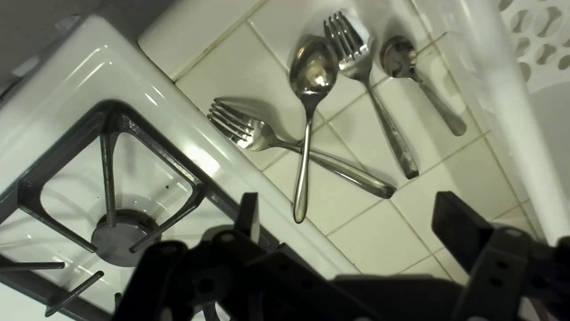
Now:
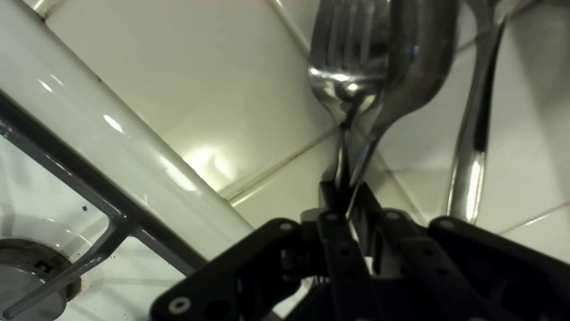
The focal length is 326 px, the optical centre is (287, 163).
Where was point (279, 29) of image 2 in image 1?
[288, 81]
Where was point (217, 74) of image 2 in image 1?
[258, 103]
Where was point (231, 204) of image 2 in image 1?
[263, 172]
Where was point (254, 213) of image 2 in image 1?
[276, 177]
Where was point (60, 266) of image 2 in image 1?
[151, 225]
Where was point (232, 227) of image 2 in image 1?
[263, 187]
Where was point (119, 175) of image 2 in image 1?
[201, 160]
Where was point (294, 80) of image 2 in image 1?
[296, 103]
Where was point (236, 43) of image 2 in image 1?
[267, 88]
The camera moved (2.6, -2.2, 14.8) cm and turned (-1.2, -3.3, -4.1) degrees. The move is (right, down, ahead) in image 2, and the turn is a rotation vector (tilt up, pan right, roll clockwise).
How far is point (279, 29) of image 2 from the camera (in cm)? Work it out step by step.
In image 1: (288, 81)
Lens distortion: small
With the camera's turn undone = (288, 81) rotated by (1.2, 3.3, 4.1) degrees = (313, 74)
Parallax in y = 74 − 29 = 45 px
Pixels from centre = 74 − 163 = -89 px
Depth = (focal length × move down − pixels from centre × move ahead) ÷ parallax = (326 × (-2.2) − (-89) × 14.8) ÷ 45 = (-717.2 − (-1317.2)) ÷ 45 = 600 ÷ 45 = 13.3 cm
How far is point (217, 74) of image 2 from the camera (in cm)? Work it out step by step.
In image 1: (258, 103)
Lens distortion: small
With the camera's turn undone = (258, 103) rotated by (1.2, 3.3, 4.1) degrees = (281, 95)
Parallax in x = 281 − 217 = 64 px
Pixels from centre = 281 − 287 = -6 px
Depth = (focal length × move right − pixels from centre × move ahead) ÷ parallax = (326 × 2.6 − (-6) × 14.8) ÷ 64 = (847.6 − (-88.8)) ÷ 64 = 936.4 ÷ 64 = 14.6 cm
